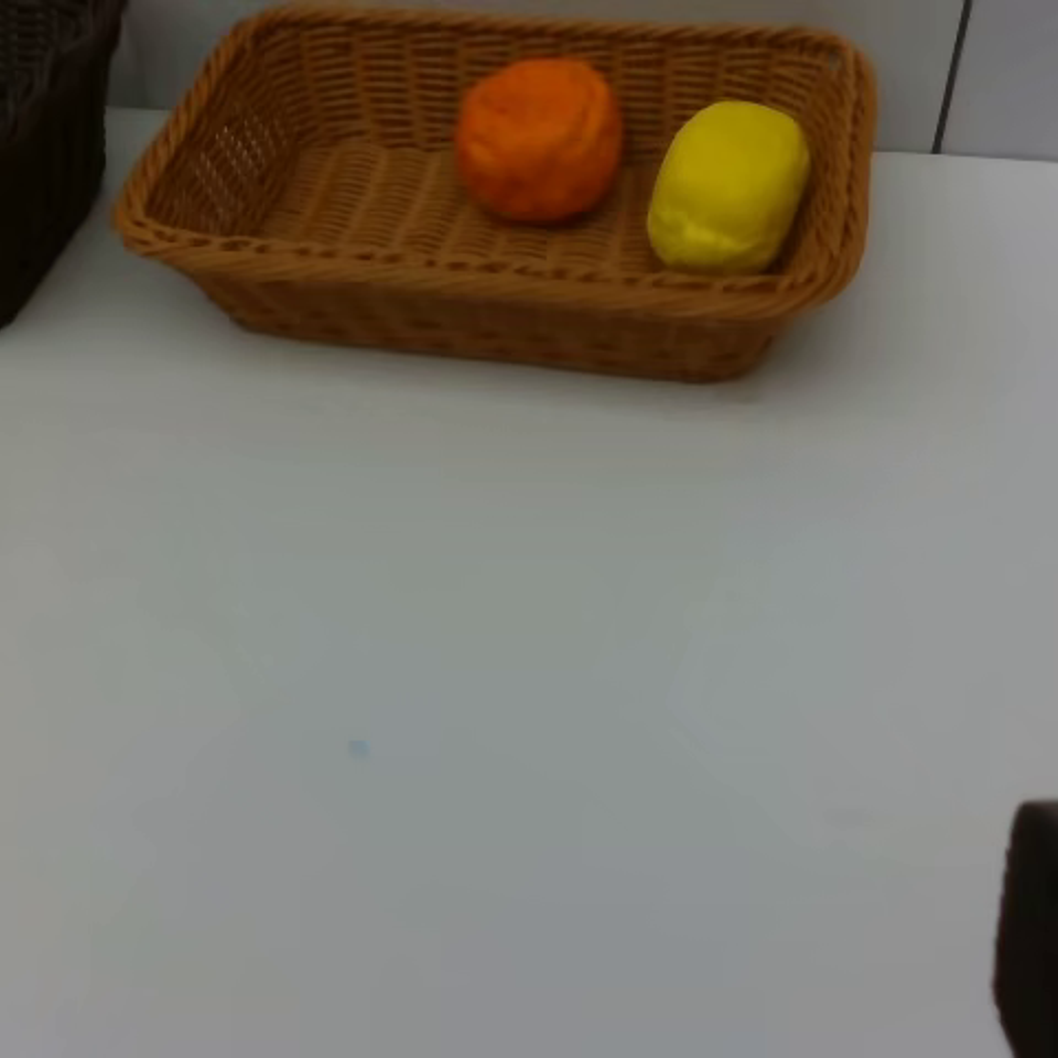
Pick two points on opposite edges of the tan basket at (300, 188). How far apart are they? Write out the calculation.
Actual size ≈ 29.7 cm
Opposite edges: (132, 177), (868, 210)
Apparent size = √((868 − 132)² + (210 − 177)²) = 737 px
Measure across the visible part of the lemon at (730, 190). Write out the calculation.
Actual size ≈ 5.7 cm
Opposite edges: (661, 167), (795, 212)
Apparent size = √((795 − 661)² + (212 − 167)²) = 141 px
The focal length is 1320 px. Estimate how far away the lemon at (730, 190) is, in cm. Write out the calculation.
Depth = focal length × actual size / apparent size = 1320 × 5.7 / 141 = 53.4 cm
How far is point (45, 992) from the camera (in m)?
0.40
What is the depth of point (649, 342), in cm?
52.3
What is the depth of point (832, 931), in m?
0.39
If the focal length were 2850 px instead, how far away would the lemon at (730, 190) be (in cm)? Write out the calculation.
Depth = focal length × actual size / apparent size = 2850 × 5.7 / 141 = 115.2 cm
